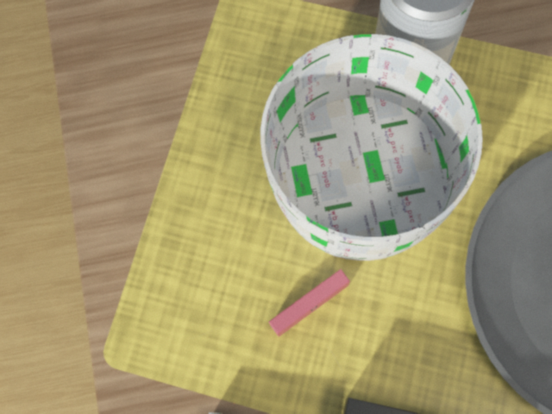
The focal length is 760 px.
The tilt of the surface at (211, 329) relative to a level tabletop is 0 degrees.
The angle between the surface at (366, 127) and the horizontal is 0 degrees.
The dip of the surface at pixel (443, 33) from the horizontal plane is 90 degrees.
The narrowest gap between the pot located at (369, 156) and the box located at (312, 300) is 1 centimetre.
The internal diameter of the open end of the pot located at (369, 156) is 15 centimetres.
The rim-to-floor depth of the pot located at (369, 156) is 9 centimetres.
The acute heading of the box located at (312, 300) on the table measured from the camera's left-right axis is 36 degrees.
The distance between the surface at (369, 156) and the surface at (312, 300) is 13 centimetres.
